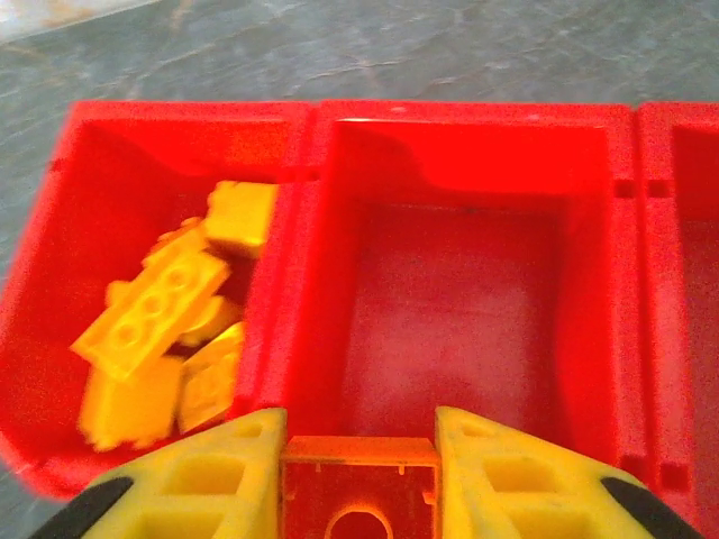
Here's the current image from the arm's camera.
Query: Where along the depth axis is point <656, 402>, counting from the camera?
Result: approximately 12.6 centimeters
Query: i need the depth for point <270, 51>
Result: approximately 29.8 centimeters
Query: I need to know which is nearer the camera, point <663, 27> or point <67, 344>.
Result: point <67, 344>
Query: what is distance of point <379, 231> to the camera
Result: approximately 23.9 centimeters
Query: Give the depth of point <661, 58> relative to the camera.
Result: approximately 24.6 centimeters
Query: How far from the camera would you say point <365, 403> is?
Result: approximately 21.5 centimeters
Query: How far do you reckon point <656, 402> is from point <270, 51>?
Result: approximately 29.4 centimeters
